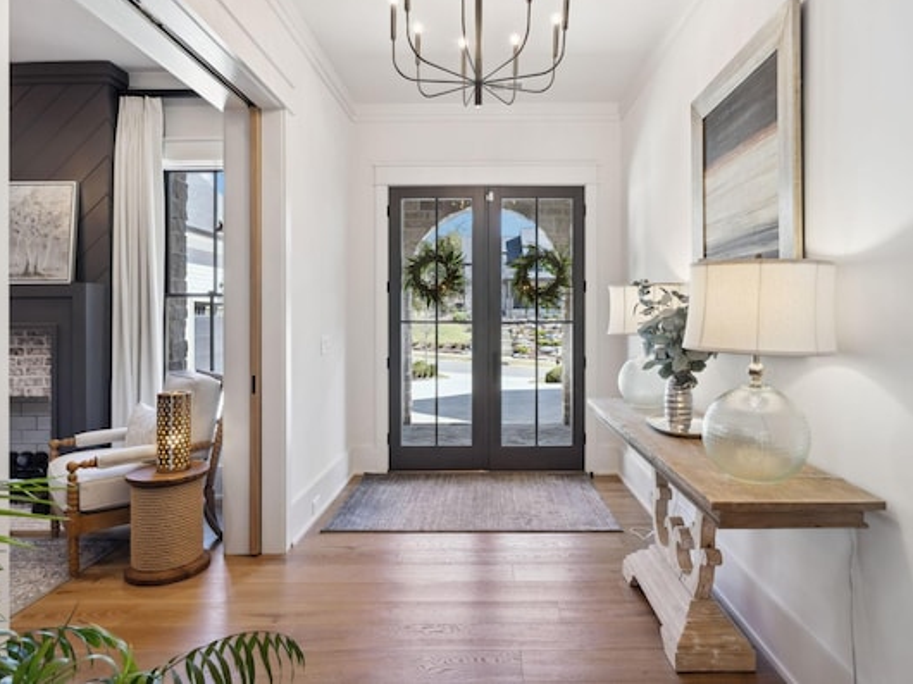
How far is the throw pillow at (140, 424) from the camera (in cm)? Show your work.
Opposite edges: (140, 403), (140, 445)
Physical size: about 23.6 cm
Size in the image = 445 - 403 = 42 px
Focal length: about 550 px
Distance from the camera = focal length * physical size / size in the image = 550 * 23.6 / 42 = 309.0 cm
